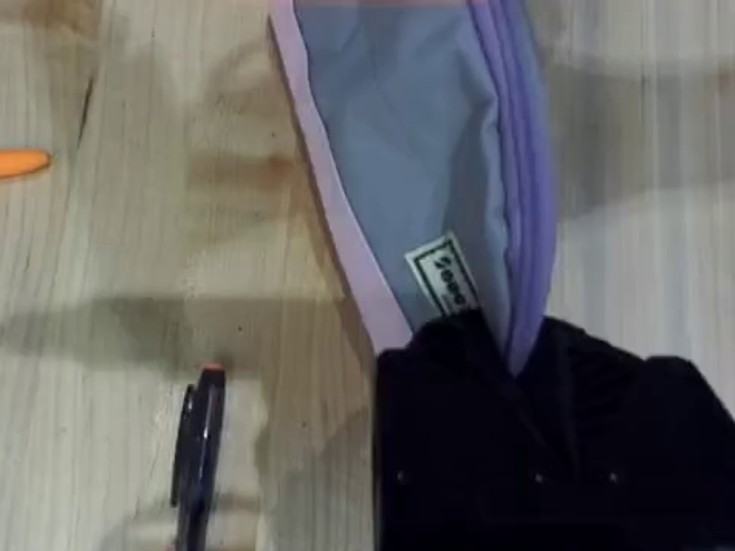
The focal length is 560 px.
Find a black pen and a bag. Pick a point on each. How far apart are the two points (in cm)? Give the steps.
Black pen: pixel (198, 455), depth ≈ 22.4 cm
Bag: pixel (413, 155), depth ≈ 19.3 cm
Gap across the image ≈ 13.9 cm
Depth gap = 22.4 - 19.3 = 3.1 cm
Distance = √(gap across the image² + depth gap²) = √(13.9² + 3.1²) = 14.2 cm
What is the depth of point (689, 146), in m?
0.30
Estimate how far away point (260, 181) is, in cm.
25.2
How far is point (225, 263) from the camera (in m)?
0.24
